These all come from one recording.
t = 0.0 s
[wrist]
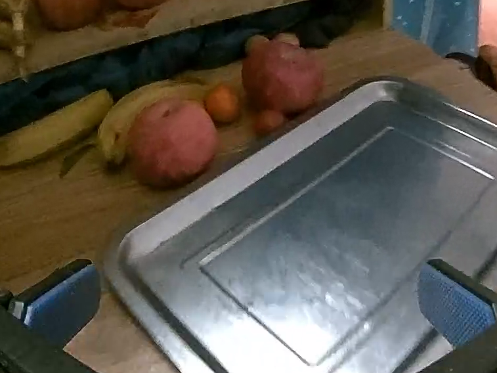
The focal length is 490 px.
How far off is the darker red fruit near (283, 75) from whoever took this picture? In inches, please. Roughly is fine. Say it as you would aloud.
Fifteen inches.
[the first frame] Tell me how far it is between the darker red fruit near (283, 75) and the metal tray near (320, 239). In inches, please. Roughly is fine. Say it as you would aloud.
Six inches.
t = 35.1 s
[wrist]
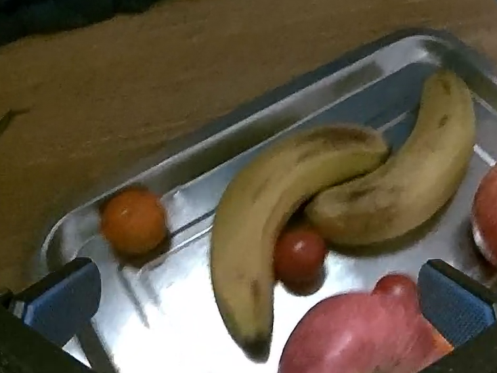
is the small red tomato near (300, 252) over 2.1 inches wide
No.
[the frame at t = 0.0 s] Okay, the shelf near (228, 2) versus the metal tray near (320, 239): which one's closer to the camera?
The metal tray.
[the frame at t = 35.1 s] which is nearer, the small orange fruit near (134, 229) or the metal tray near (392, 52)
The small orange fruit.
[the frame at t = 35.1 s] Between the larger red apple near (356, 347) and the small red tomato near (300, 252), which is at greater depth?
The small red tomato.
